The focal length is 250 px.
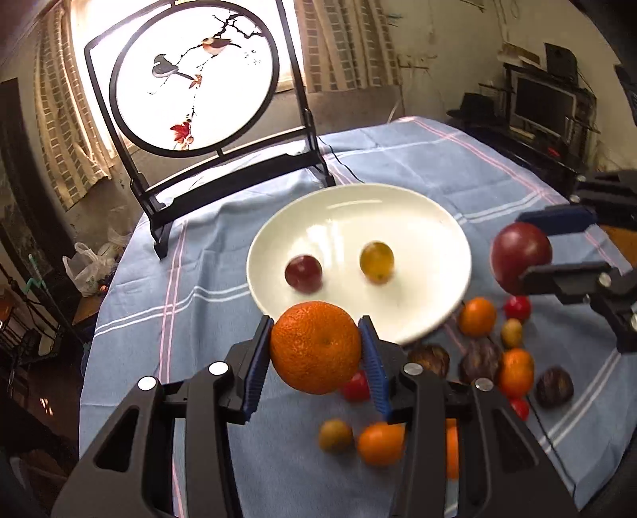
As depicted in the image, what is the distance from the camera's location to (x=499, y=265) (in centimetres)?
10.2

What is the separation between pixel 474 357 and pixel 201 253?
0.381 meters

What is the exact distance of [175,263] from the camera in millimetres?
355

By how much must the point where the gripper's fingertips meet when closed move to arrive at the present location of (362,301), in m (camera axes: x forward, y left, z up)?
(0.114, -0.049, -0.006)

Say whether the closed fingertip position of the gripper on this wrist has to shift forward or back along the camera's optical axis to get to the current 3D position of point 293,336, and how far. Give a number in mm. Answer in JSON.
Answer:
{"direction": "back", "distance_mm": 33}

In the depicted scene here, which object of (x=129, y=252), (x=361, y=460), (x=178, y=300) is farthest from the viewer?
(x=129, y=252)

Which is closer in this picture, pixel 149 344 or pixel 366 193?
pixel 149 344

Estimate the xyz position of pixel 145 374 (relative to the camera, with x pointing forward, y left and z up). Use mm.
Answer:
(219, 204, -135)

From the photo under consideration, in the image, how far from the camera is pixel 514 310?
17.9cm

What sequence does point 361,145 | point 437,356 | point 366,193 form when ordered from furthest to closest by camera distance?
point 361,145, point 366,193, point 437,356

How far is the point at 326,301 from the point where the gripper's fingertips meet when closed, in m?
0.123

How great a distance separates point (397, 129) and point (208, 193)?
542mm

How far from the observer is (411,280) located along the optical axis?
0.821ft

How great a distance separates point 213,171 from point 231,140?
0.256 m

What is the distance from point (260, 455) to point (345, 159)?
0.538m

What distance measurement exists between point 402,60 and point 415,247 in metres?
1.174

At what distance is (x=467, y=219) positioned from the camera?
309mm

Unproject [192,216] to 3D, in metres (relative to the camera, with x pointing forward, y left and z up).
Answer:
(0.453, 0.253, 0.095)

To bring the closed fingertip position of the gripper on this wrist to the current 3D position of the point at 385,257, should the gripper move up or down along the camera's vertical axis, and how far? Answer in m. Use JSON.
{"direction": "up", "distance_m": 0.040}

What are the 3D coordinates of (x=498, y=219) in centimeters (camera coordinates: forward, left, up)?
(29.6, -28.3, 6.6)

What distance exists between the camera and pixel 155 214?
1.311ft

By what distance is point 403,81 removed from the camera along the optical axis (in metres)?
0.916

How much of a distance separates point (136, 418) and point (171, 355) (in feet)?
0.747

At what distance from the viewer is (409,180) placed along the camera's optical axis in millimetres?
405

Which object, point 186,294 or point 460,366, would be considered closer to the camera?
point 460,366

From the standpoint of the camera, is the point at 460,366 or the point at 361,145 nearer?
the point at 460,366

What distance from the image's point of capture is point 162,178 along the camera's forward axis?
0.967 m
